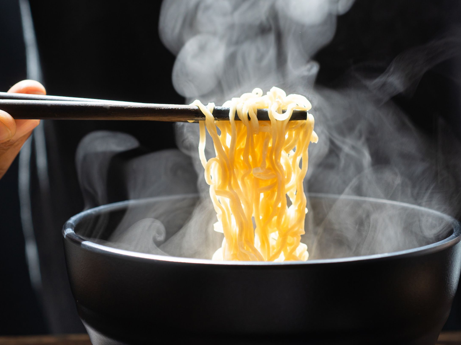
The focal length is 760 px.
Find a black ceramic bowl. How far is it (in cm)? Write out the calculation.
Position in the image: (266, 309)
Edge pixels: (79, 309), (449, 306)
Apparent size = √((449 - 79)² + (309 - 306)²) = 370 px
Actual size ≈ 13.8 cm
Depth = focal length × actual size / apparent size = 760 × 13.8 / 370 = 28.3 cm
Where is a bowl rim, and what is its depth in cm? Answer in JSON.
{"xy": [356, 258], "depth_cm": 27.7}
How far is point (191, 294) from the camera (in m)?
0.275
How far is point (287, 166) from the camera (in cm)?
42.3
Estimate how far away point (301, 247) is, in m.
0.402
